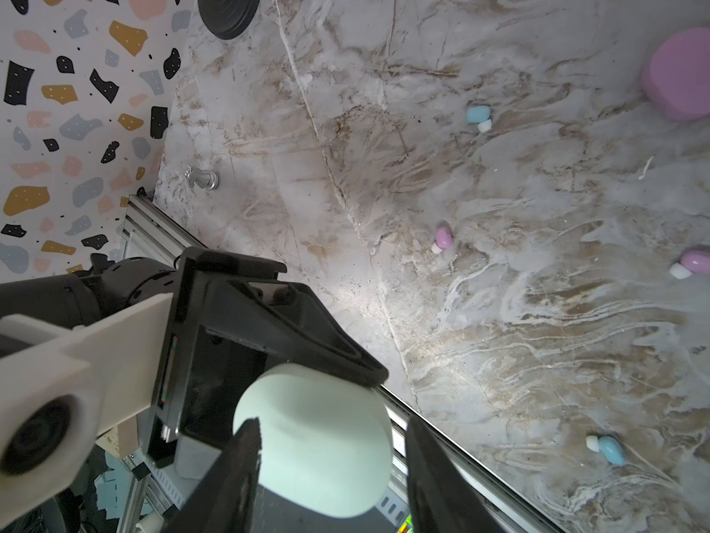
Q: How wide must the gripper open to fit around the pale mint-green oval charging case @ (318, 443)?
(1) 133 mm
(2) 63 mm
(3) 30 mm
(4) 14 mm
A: 2
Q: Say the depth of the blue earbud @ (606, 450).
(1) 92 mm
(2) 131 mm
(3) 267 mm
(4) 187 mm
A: 3
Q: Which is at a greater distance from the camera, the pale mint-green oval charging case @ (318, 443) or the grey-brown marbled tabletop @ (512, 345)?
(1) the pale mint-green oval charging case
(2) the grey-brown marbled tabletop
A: 2
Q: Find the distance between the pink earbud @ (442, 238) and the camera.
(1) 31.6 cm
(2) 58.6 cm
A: 1
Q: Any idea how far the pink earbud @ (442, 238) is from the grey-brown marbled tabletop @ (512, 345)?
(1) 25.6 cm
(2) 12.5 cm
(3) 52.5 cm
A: 2
